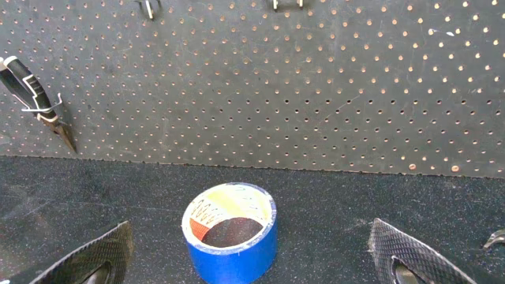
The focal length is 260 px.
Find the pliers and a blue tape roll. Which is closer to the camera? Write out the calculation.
Pliers: at (18, 79), depth ≈ 33.8 cm
Blue tape roll: at (232, 264), depth ≈ 21.8 cm
Compare the depths: 21.8 < 33.8
Closer to the camera: blue tape roll
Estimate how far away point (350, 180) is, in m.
0.351
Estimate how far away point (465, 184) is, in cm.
32.8
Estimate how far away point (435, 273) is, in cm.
6.6
